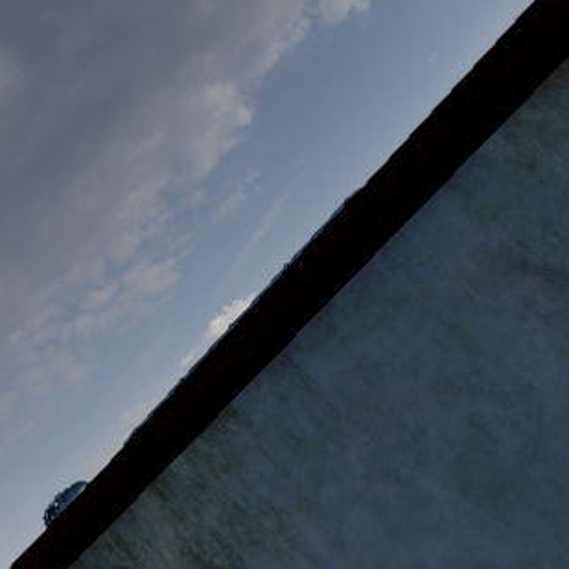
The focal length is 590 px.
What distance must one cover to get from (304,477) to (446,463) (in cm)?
75

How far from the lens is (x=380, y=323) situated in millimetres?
3063

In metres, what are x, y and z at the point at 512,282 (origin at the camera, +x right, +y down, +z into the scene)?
(1.03, -0.03, 2.80)

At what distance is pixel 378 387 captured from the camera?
3133mm

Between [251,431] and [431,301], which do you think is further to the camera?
[251,431]

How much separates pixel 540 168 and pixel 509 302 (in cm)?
63

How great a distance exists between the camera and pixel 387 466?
3195 mm

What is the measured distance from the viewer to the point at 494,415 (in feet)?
9.68

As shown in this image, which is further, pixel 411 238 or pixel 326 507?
pixel 326 507

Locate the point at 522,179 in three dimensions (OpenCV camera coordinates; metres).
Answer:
(1.07, -0.49, 2.69)

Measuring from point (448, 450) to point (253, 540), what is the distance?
1.25m

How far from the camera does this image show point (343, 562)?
339cm

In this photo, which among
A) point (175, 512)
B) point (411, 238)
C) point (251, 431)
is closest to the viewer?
point (411, 238)

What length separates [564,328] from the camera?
276 cm

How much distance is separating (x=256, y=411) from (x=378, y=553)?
35.5 inches

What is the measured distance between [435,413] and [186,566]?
181 centimetres

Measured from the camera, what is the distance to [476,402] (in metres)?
2.97

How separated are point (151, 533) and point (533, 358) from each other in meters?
2.46

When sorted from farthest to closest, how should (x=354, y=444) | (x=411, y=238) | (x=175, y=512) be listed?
(x=175, y=512), (x=354, y=444), (x=411, y=238)

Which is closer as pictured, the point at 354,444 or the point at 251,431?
the point at 354,444

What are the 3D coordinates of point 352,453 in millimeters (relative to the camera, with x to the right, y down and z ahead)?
(338, 829, 3253)

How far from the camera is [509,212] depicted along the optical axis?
274cm

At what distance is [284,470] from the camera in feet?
11.2
